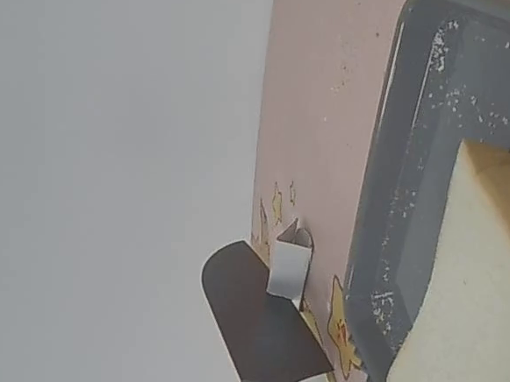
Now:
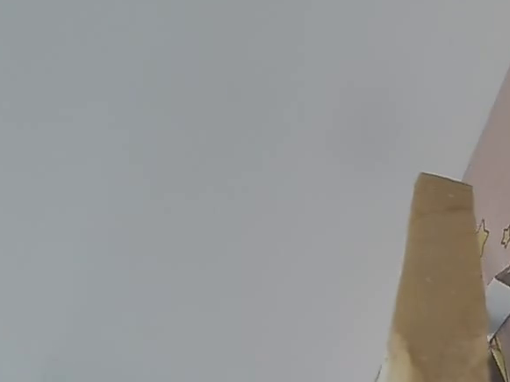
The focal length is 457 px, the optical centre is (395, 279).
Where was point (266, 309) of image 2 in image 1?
[108, 333]
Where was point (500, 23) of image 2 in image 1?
out of view
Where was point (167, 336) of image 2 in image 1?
out of view
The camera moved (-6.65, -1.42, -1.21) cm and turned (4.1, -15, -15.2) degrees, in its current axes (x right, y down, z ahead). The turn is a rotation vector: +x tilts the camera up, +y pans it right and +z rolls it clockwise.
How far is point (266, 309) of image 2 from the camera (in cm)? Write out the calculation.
Match in image 1: (108, 333)
Lens distortion: too large to triangulate
Depth by eye ≈ 73.1 cm
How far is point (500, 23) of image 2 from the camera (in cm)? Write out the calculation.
Match in image 1: out of view, so can't triangulate
Depth by eye ≈ 42.3 cm
